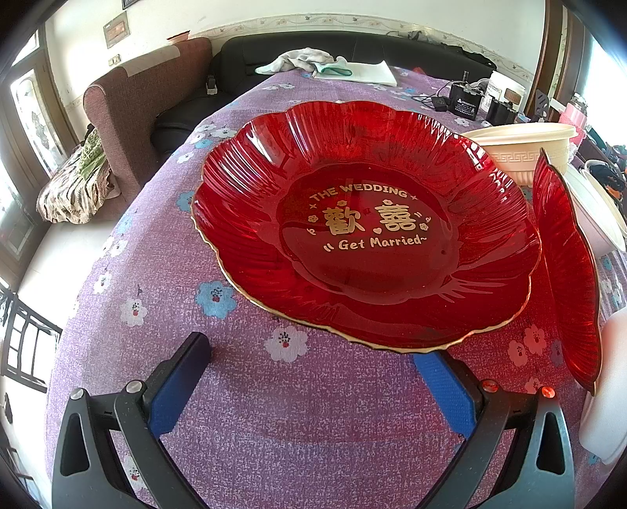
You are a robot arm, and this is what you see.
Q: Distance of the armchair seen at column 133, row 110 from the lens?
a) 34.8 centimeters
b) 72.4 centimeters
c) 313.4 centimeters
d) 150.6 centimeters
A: b) 72.4 centimeters
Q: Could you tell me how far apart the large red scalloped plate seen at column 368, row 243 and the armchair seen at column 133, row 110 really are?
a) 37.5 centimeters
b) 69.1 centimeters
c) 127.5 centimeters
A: c) 127.5 centimeters
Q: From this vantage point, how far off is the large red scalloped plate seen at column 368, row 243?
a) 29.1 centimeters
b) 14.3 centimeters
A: b) 14.3 centimeters
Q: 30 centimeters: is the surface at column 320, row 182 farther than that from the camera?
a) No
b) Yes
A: a) No
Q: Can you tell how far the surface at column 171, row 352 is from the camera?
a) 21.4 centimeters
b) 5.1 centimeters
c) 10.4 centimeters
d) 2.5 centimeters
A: c) 10.4 centimeters
